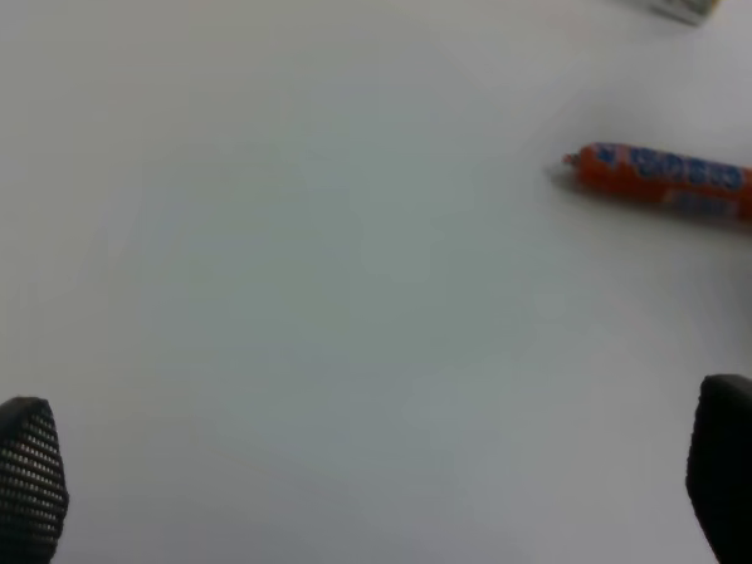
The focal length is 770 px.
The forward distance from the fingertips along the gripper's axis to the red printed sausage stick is 299 millimetres.
